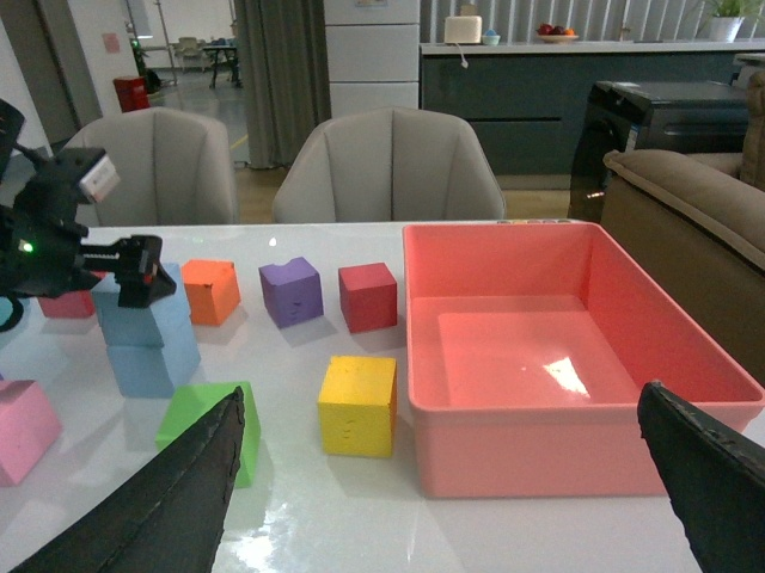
(1) how much distance between gripper fingers and the yellow cube
Round it.
Solution: 30cm.
